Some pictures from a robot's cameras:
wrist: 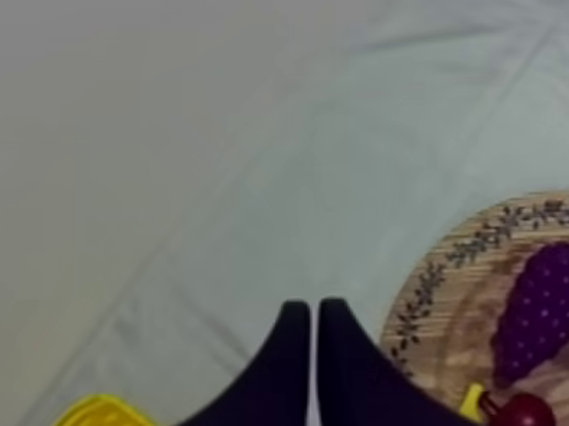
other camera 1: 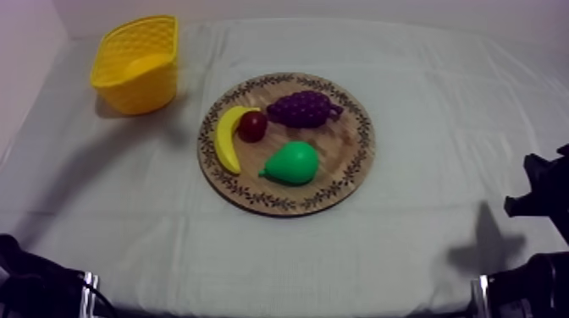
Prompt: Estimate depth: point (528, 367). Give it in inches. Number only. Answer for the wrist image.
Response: 15.3

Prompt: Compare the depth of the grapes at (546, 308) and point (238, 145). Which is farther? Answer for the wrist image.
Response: point (238, 145)

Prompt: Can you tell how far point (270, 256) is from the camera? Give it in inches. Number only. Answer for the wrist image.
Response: 21.9

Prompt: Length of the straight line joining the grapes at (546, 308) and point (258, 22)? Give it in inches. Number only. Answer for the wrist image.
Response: 15.5

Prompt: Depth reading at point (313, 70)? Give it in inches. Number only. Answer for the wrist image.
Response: 25.1

